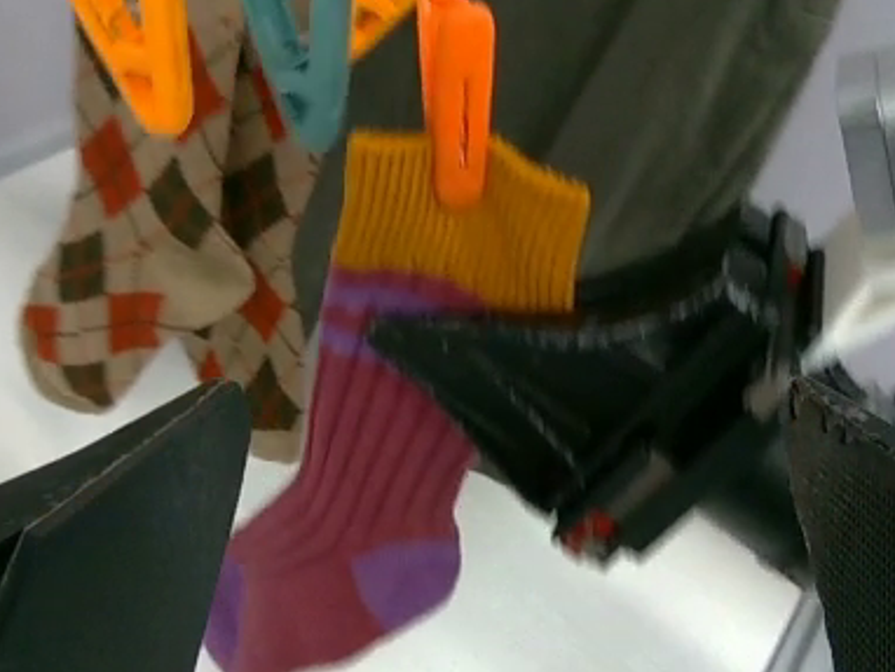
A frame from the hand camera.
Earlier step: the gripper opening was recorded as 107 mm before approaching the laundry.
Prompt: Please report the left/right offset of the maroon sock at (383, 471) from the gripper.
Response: Left: 0.041 m

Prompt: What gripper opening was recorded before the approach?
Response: 107 mm

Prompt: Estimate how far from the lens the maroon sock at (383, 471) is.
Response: 0.312 m

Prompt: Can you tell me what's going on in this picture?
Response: Socks and a dark grey-green cloth hang near colourful clothespins over a white surface, with a black robotic gripper reaching in close to a maroon sock with a mustard cuff.

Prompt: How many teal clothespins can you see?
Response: Just one

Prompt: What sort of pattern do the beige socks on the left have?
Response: They have an argyle pattern of red and dark brown diamonds crossed by thin lines.

